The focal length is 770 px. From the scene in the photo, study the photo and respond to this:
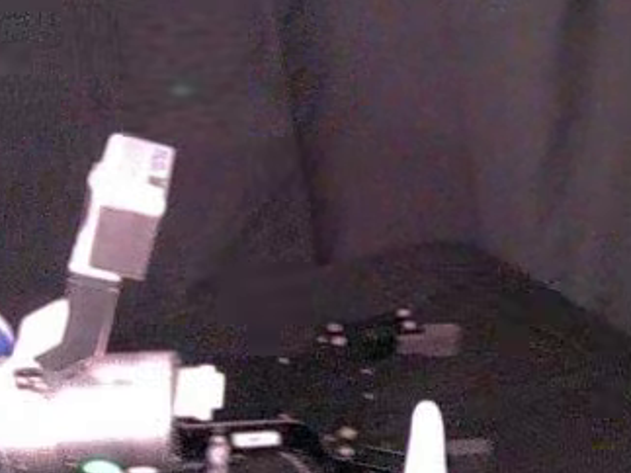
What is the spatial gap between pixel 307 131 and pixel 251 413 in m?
0.481

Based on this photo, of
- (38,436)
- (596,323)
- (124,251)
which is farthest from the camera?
(596,323)

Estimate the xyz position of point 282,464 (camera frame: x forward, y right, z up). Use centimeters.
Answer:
(53.0, -2.2, -15.6)

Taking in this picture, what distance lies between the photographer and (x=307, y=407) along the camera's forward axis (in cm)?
38.5

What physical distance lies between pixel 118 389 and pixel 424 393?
0.292 metres

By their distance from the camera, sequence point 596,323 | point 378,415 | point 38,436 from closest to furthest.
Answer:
point 38,436
point 378,415
point 596,323

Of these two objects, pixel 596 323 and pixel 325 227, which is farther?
pixel 325 227

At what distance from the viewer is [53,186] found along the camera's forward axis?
0.779m

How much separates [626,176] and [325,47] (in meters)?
0.374

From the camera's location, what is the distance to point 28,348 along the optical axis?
0.360 metres

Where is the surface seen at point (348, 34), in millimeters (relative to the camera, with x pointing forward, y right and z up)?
(790, 35, 208)

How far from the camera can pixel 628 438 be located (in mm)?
508

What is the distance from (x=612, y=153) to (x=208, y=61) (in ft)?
1.501

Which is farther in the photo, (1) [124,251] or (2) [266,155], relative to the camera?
(2) [266,155]

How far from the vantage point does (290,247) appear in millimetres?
868

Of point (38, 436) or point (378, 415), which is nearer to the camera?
point (38, 436)

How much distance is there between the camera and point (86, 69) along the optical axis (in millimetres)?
746

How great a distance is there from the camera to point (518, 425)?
541 mm

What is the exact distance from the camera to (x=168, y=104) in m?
0.774

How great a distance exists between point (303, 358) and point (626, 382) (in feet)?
0.962

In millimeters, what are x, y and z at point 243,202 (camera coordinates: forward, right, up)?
(831, -76, 37)

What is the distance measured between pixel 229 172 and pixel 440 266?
24.6 centimetres

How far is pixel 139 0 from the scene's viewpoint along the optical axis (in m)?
0.734
